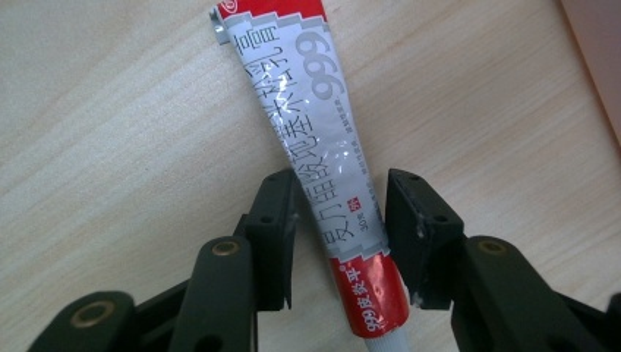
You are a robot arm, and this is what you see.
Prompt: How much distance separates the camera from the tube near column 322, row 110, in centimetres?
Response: 8.2

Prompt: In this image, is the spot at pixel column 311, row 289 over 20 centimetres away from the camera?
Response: no

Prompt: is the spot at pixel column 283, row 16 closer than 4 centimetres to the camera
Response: no

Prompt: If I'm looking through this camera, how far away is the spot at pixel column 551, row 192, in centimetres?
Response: 12.3

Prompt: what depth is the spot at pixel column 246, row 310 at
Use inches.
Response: 2.0

